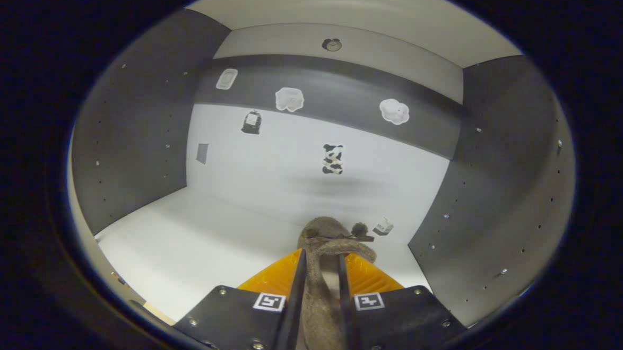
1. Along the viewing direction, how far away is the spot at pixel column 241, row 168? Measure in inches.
10.8 inches, roughly.
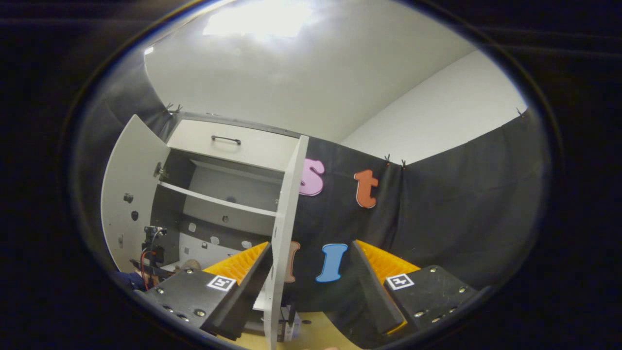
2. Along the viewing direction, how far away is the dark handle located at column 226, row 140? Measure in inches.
18.2 inches, roughly.
